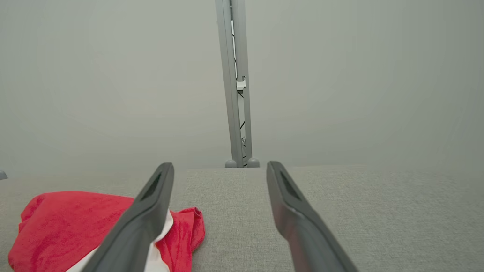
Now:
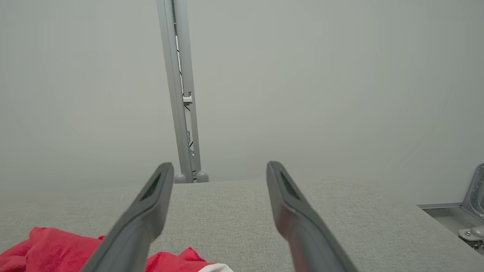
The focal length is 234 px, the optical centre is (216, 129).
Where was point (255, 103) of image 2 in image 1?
[313, 88]
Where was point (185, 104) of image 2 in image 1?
[239, 92]
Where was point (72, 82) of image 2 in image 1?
[133, 70]
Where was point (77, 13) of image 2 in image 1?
[137, 3]
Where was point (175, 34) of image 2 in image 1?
[231, 19]
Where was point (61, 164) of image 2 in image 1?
[121, 148]
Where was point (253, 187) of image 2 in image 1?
[318, 173]
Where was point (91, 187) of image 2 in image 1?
[147, 170]
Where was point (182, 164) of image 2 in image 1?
[233, 150]
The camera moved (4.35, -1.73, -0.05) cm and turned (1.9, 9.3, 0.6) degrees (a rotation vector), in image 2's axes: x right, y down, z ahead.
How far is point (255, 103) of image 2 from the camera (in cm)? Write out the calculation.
Same point in image 1: (313, 88)
Lens distortion: small
Without the rotation = (313, 88) rotated by (-1.9, -9.3, -0.6) degrees = (270, 97)
Disparity in x = 270 - 255 = 15 px
Pixels from centre = 270 - 216 = 54 px
Depth = (focal length * move right - pixels from centre * move ahead) / disparity = (234 * 4.35 - 54 * (-0.05)) / 15 = (1017.9 - (-2.7)) / 15 = 1020.6 / 15 = 68.0 cm
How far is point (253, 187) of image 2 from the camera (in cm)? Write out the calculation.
Same point in image 1: (318, 173)
Lens distortion: small
Without the rotation = (318, 173) rotated by (-1.9, -9.3, -0.6) degrees = (276, 178)
Disparity in x = 276 - 253 = 23 px
Pixels from centre = 276 - 216 = 60 px
Depth = (focal length * move right - pixels from centre * move ahead) / disparity = (234 * 4.35 - 60 * (-0.05)) / 23 = (1017.9 - (-3)) / 23 = 1020.9 / 23 = 44.4 cm
